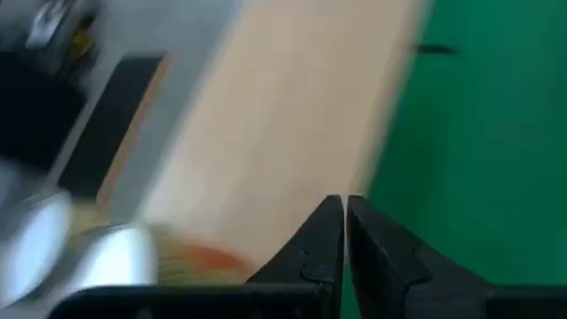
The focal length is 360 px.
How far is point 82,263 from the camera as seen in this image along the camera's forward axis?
194 mm

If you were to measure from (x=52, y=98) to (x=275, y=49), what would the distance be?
8.026ft

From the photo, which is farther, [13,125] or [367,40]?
[13,125]

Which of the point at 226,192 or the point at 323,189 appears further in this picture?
the point at 226,192

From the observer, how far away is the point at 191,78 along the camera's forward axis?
6.239 feet

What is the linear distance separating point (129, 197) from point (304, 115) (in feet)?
5.58

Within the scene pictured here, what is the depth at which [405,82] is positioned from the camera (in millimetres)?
412

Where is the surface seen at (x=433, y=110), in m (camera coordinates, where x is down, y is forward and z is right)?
(-0.054, 0.383, 0.165)

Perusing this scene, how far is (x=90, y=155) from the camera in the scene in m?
2.07

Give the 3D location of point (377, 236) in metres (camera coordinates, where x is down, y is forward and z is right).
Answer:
(0.016, 0.075, 0.020)

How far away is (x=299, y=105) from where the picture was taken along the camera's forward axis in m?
0.28

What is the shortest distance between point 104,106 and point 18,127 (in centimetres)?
50.3

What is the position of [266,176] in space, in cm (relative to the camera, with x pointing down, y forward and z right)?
(1.2, 27.6, -1.2)

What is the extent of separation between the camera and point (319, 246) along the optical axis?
0.07 m

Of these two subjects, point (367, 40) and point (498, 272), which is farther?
point (498, 272)

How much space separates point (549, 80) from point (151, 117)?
188.2cm

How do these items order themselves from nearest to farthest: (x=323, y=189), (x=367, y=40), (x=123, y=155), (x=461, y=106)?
(x=323, y=189), (x=367, y=40), (x=461, y=106), (x=123, y=155)

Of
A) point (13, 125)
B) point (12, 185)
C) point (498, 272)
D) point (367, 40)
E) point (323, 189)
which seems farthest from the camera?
point (12, 185)

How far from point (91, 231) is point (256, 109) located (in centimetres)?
15.4

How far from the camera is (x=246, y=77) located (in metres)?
0.32

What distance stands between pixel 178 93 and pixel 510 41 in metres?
1.75

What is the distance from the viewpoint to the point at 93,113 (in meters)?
2.22

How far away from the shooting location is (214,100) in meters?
0.33
